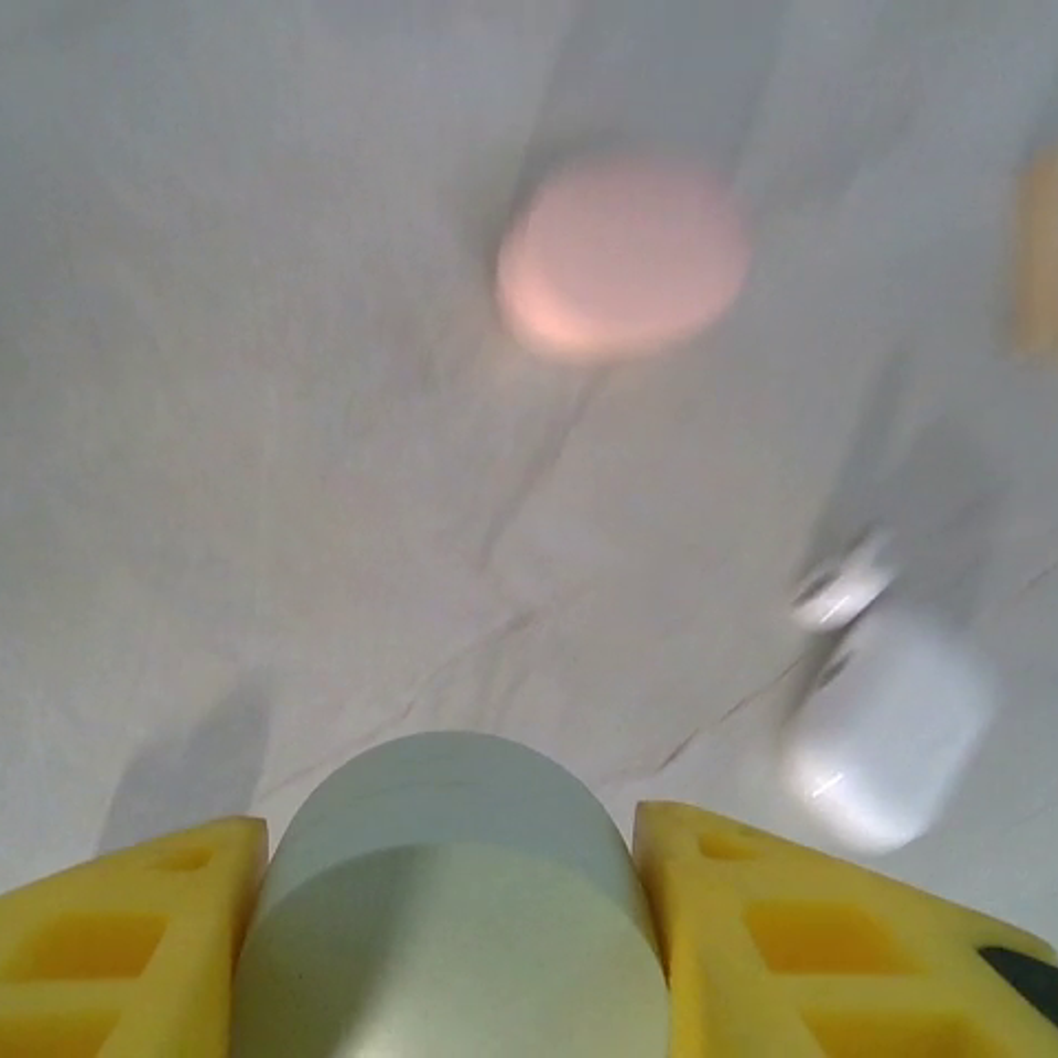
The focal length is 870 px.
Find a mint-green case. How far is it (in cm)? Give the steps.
Pixel: (452, 893)
Endpoints: (261, 894), (642, 894)
Span in pixels = 642 - 261 = 381 px
True span ≈ 3.1 cm
Depth = focal length * true span / span in pixels = 870 * 3.1 / 381 = 7.1 cm
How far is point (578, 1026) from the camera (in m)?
0.067
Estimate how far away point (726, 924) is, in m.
0.063
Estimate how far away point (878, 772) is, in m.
0.215
